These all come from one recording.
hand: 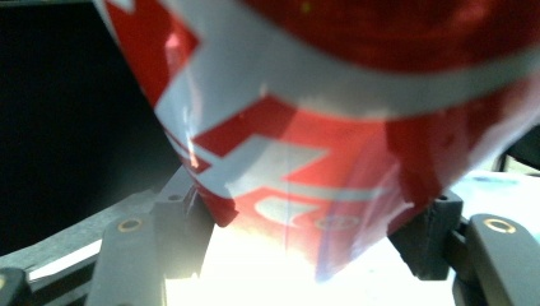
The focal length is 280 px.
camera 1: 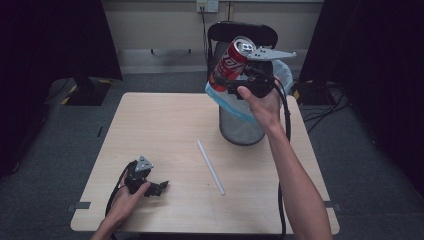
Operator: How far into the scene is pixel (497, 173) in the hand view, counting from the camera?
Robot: around 0.23 meters
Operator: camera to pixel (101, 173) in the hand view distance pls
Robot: around 1.40 meters
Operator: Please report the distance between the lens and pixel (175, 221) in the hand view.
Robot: around 0.07 meters
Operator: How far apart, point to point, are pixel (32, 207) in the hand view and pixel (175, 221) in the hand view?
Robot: around 1.60 meters
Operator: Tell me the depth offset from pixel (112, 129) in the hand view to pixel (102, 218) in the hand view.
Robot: around 0.24 meters
